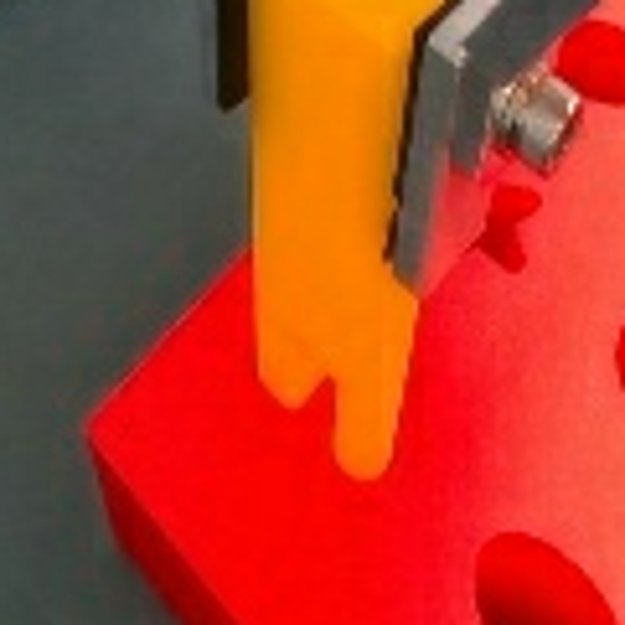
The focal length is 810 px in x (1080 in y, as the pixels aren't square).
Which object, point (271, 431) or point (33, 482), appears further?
point (33, 482)

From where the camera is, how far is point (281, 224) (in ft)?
0.55

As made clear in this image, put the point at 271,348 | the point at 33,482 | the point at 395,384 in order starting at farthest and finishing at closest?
the point at 33,482 > the point at 271,348 > the point at 395,384

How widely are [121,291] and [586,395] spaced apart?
158mm

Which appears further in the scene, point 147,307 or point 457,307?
point 147,307

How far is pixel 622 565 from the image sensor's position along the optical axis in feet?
0.64

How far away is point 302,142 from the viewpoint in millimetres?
148

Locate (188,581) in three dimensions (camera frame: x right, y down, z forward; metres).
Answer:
(-0.031, 0.050, 0.199)

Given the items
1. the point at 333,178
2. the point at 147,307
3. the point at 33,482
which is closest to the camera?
the point at 333,178

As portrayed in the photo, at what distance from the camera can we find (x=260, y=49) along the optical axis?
14.3 cm

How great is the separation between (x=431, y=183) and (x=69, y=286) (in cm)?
20.0

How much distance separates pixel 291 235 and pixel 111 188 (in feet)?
0.53

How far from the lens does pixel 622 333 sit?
0.23 meters

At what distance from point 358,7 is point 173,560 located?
118 mm

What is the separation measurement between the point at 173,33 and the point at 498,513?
224mm

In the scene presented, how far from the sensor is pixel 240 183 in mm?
312

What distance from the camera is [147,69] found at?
339mm

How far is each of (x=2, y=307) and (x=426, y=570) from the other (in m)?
0.17

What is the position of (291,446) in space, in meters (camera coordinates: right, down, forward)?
(-0.005, 0.025, 0.205)

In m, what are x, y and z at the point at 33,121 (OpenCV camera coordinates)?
(-0.113, -0.058, 0.323)

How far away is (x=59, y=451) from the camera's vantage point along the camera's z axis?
0.843ft

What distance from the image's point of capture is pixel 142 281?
0.947 feet
